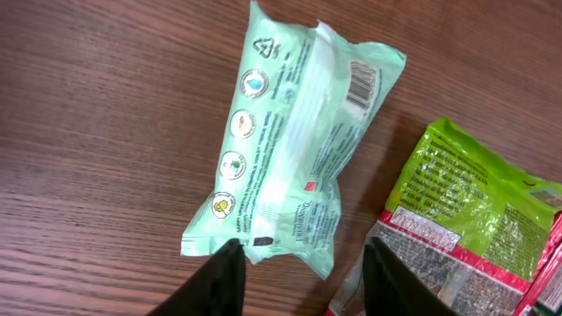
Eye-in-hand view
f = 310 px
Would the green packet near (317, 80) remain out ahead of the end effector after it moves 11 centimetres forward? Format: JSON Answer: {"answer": false}
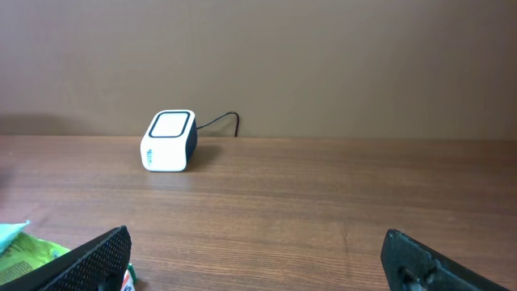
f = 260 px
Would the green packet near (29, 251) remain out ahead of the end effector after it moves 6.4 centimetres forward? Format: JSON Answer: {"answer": true}
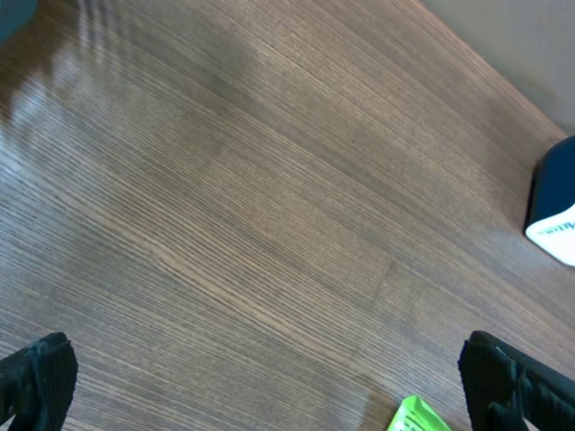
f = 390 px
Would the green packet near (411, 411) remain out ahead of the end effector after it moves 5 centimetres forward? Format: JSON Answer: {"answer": true}
